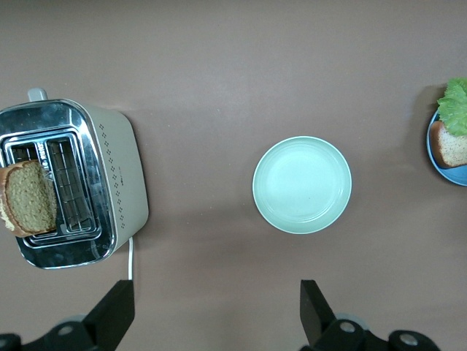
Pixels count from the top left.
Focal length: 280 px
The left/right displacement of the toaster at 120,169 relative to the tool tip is 0.182 metres left.
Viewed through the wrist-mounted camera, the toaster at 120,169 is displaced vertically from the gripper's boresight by 0.051 metres up.
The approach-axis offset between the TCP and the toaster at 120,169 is 0.307 metres.
